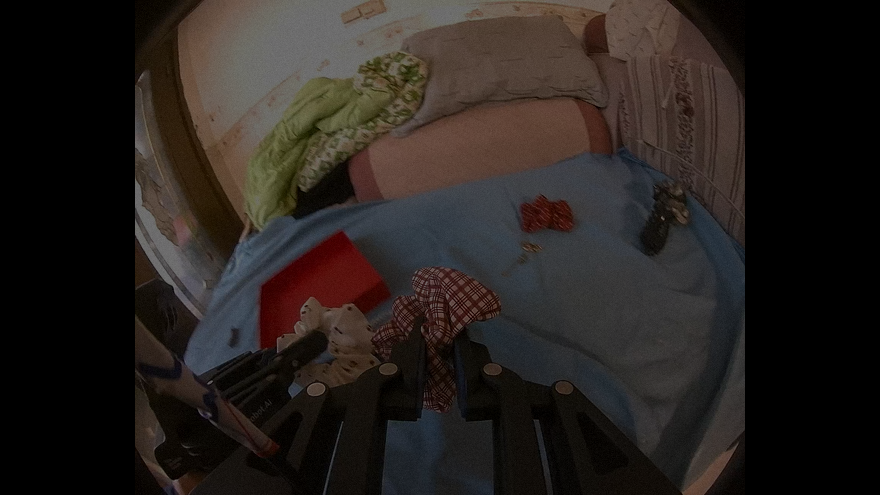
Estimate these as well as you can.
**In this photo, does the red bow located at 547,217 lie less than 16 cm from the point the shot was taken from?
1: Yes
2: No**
2

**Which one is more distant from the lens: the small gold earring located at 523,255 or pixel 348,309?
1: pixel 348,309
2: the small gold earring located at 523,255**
2

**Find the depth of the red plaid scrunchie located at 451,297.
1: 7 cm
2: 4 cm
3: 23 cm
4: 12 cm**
4

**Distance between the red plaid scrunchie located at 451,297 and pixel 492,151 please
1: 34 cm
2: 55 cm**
2

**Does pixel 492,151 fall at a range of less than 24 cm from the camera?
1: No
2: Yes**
1

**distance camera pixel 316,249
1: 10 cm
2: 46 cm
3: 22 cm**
2

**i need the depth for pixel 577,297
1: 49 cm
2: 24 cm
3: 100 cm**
2

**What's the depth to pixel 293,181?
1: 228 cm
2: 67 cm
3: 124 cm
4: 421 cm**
2

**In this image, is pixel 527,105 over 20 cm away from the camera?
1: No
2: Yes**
2

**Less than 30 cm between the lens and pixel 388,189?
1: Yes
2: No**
2

